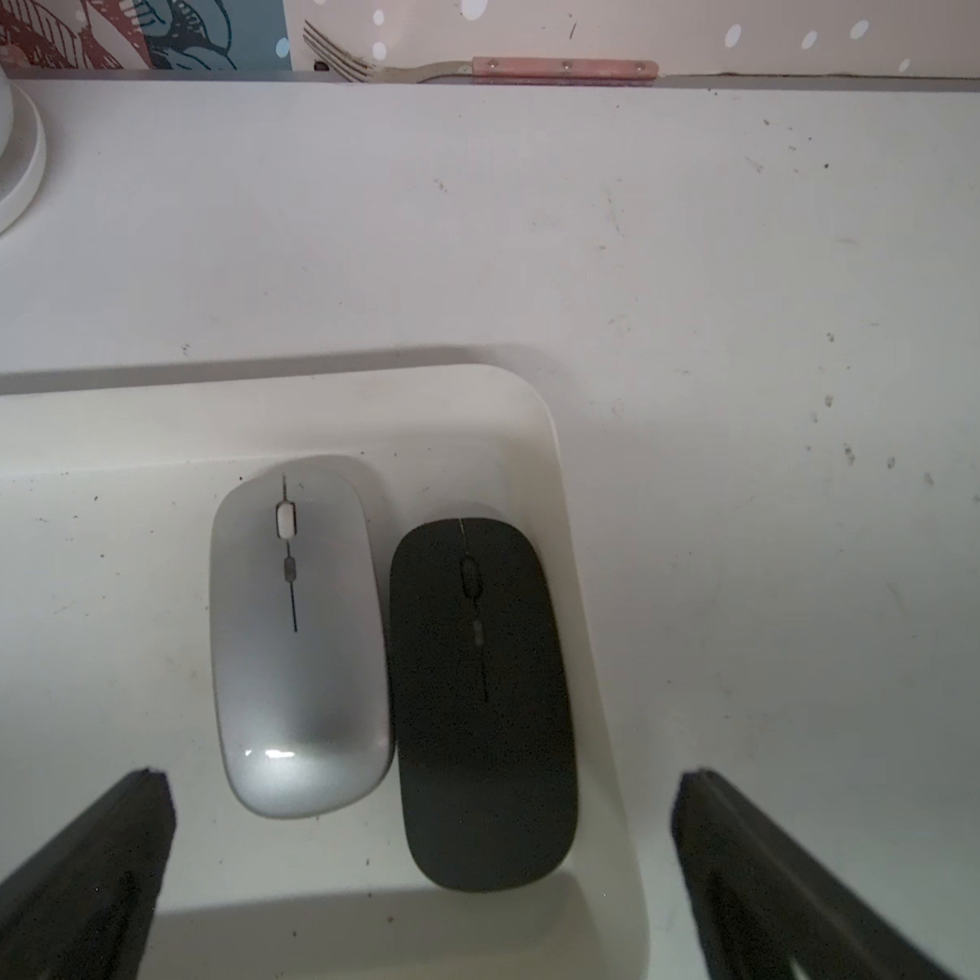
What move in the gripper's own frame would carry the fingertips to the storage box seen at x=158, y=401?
left: 0.097 m; up: 0.023 m; forward: 0.131 m
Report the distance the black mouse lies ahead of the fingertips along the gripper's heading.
approx. 0.066 m
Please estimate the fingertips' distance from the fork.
approx. 0.390 m
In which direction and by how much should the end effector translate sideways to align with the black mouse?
right: 0.019 m
